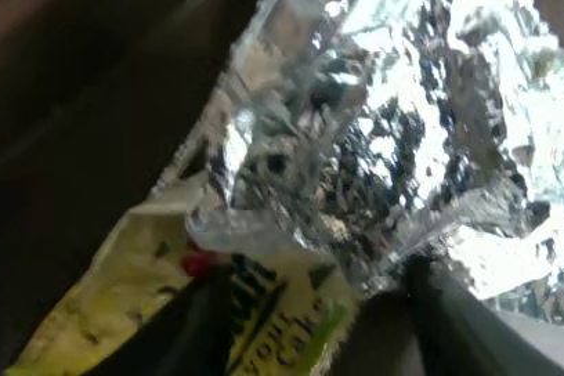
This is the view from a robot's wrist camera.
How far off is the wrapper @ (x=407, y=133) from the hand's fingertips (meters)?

0.039

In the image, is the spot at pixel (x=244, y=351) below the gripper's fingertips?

yes

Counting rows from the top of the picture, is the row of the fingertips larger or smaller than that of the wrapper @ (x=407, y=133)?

larger

